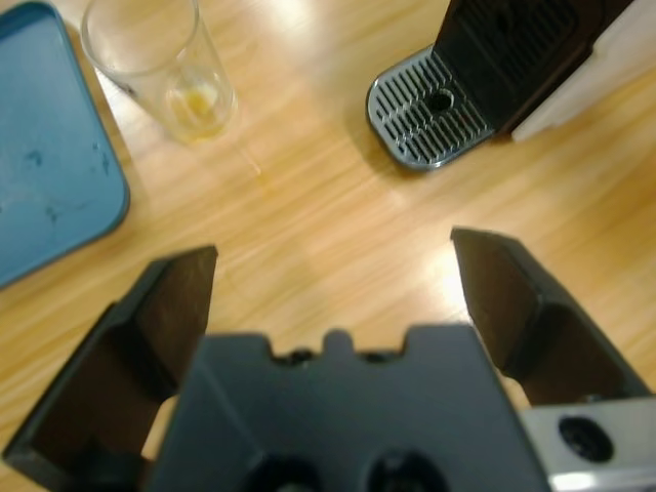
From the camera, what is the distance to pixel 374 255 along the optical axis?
0.781ft

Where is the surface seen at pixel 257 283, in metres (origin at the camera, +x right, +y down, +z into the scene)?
(-0.060, 0.014, 0.237)

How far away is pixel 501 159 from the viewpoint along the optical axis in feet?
0.803

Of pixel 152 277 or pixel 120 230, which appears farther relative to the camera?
pixel 120 230

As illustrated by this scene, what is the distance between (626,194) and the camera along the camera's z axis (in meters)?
0.241

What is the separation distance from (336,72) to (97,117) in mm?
198

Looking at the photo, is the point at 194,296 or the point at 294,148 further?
the point at 294,148

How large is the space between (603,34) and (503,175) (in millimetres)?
119

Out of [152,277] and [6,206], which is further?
[6,206]

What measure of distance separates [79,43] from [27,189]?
135 mm

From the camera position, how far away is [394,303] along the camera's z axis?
235 millimetres

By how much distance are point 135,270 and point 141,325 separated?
19.9cm

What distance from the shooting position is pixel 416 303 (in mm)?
234

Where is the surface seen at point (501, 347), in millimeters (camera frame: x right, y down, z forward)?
(48, 24, 88)

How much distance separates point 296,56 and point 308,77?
2.1 cm

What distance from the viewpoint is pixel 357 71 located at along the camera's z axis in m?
0.252

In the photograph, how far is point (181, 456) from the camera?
42mm

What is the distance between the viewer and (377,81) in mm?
226

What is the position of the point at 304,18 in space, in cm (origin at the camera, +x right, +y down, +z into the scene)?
(-2.5, -21.0, 25.7)

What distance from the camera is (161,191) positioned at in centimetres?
24.3

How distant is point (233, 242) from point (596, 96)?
0.306 meters
